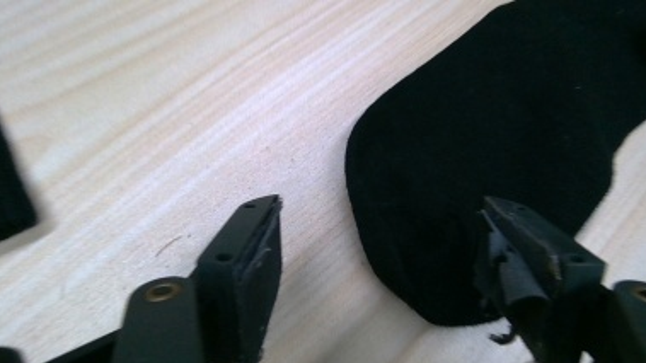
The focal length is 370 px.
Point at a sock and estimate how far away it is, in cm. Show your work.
Pixel: (505, 123)
Opposite edges: (446, 49), (602, 196)
Size in the image = √((602 - 446)² + (196 - 49)²) = 214 px
True size ≈ 8.5 cm
Depth = focal length · true size / size in the image = 370 · 8.5 / 214 = 14.7 cm
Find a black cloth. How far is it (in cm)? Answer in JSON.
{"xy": [9, 208], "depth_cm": 11.2}
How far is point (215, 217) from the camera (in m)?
0.123
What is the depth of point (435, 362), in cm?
11.3
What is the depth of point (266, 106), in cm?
14.0
